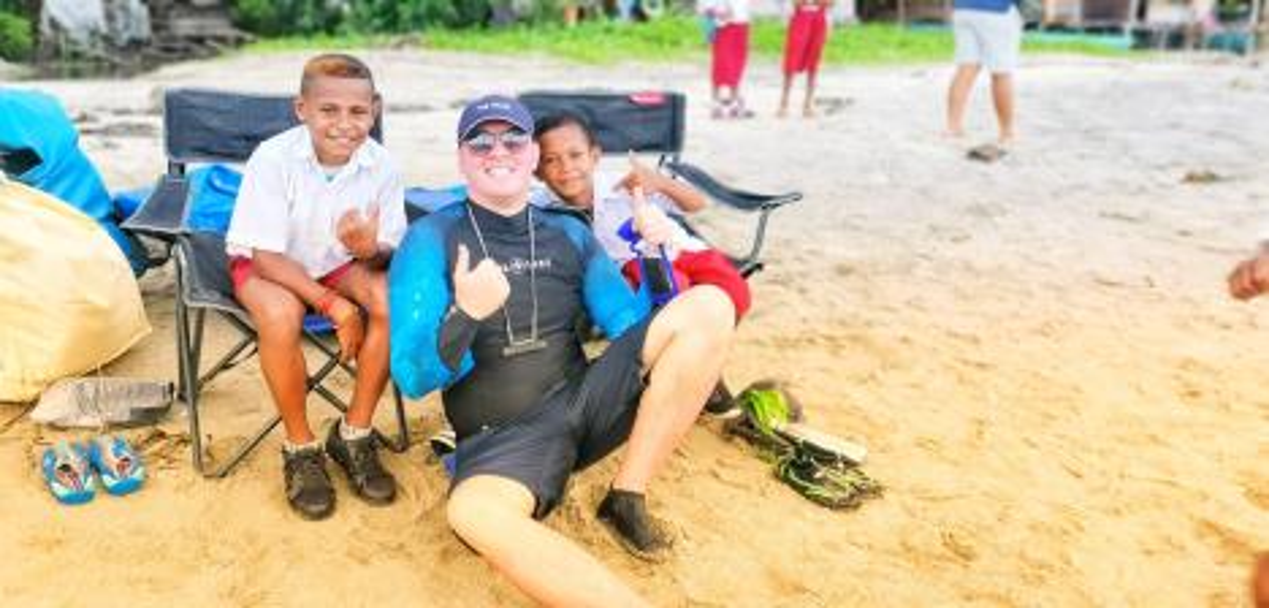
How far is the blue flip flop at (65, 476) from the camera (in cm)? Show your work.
Edges: (68, 440), (68, 504)
True span ≈ 17.3 cm
Span in the image = 504 − 440 = 64 px
Focal length ≈ 1140 px
Distance from the camera = focal length × true span ÷ span in the image = 1140 × 17.3 ÷ 64 = 308.2 cm
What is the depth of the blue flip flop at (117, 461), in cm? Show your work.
Edges: (117, 435), (117, 495)
True span ≈ 16.6 cm
Span in the image = 495 − 435 = 60 px
Distance from the camera = focal length × true span ÷ span in the image = 1140 × 16.6 ÷ 60 = 315.4 cm
